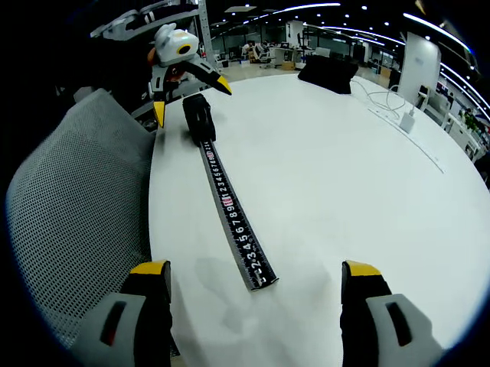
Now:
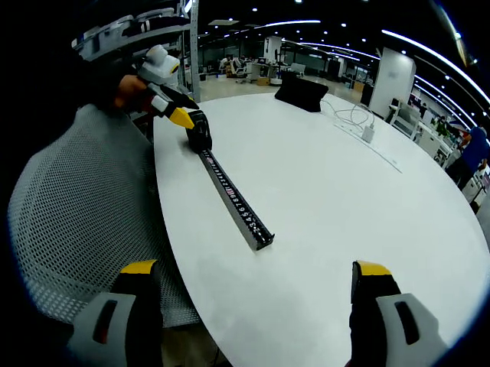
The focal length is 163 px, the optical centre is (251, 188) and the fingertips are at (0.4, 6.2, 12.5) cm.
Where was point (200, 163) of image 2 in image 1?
[199, 157]
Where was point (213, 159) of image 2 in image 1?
[214, 153]
